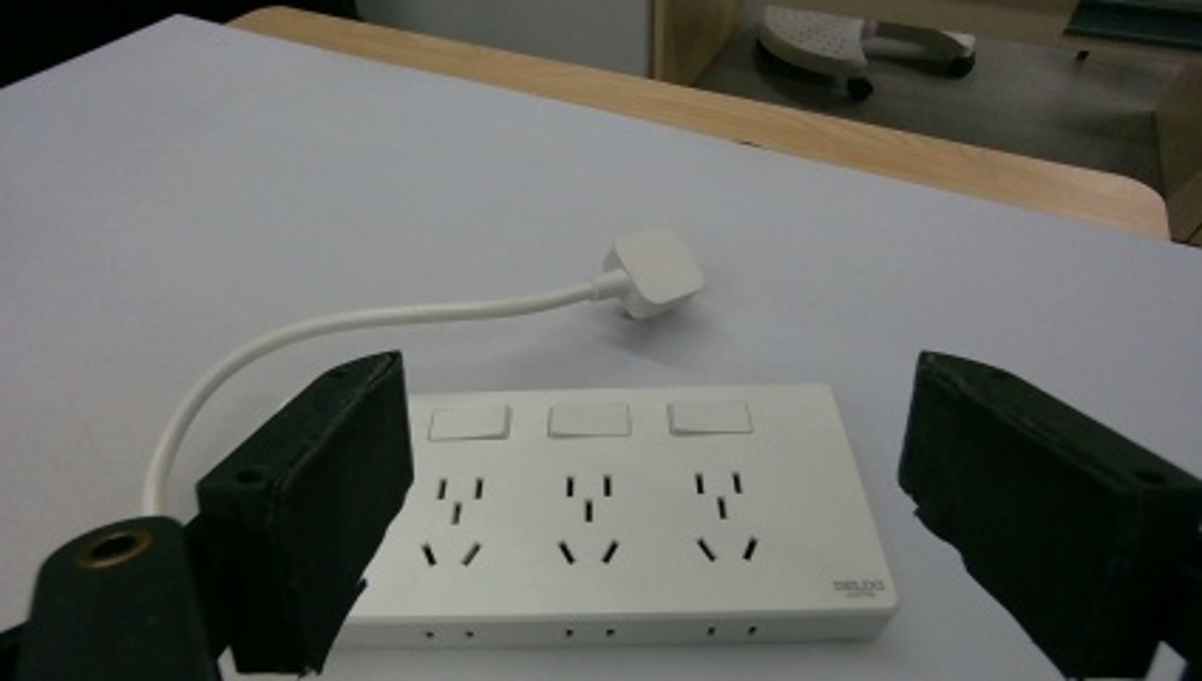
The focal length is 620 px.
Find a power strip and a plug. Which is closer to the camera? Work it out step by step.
Power strip: pixel (627, 517), depth: about 20.1 cm
Plug: pixel (653, 256), depth: about 27.8 cm
Compare the depths: 20.1 < 27.8
Closer: power strip
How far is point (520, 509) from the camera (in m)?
0.204
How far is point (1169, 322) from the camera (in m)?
0.283
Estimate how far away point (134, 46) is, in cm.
53.0
